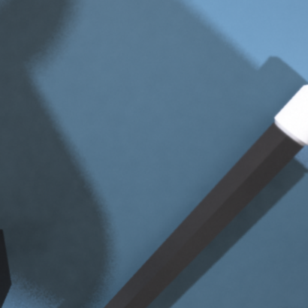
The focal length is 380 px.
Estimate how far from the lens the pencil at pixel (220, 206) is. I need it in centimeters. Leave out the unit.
9.8
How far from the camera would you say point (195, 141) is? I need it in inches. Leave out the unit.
4.0
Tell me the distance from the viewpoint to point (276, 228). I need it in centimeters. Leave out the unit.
11.3
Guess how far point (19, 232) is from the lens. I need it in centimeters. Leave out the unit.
11.1
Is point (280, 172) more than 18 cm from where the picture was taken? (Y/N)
N.
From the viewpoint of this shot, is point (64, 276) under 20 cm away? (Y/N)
Y.
